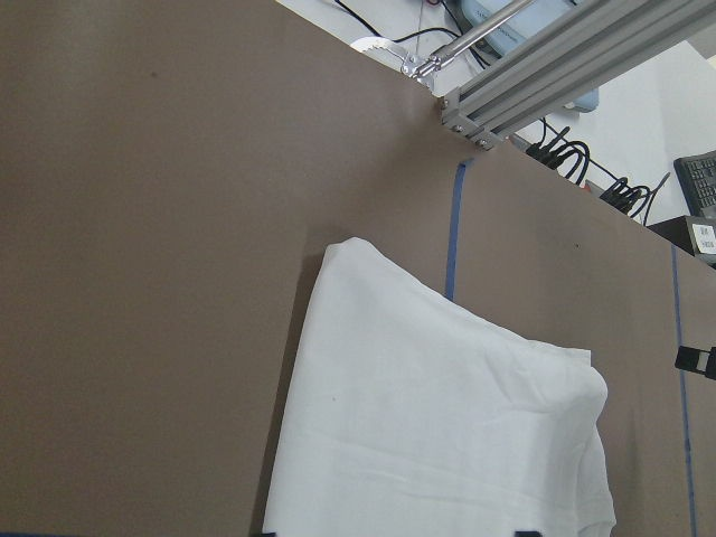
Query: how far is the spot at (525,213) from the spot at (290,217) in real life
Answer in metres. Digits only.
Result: 0.278
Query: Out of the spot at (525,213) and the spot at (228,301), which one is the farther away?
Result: spot at (525,213)
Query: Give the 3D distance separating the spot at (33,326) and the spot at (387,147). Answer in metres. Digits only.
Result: 0.302
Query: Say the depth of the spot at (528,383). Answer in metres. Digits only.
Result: 0.464
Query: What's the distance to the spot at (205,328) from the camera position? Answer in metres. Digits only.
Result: 0.330
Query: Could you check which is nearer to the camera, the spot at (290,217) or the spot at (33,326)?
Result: spot at (33,326)
